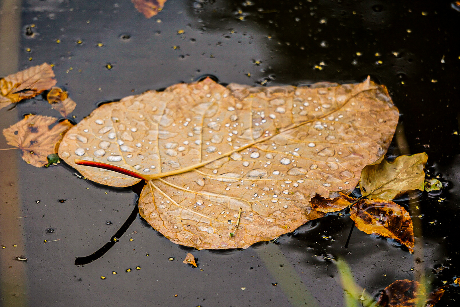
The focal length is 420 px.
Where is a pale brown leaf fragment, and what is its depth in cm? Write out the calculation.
Location: (236, 154)
Edge pixels: (65, 161), (390, 140)
Size in pixels = sqrt((390 - 65)**2 + (161 - 140)**2) = 326 px
True size ~ 17.0 cm
Depth = focal length * true size / size in pixels = 420 * 17.0 / 326 = 21.9 cm
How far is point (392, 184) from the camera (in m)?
0.205
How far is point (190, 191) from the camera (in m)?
0.206
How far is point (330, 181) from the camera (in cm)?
20.8
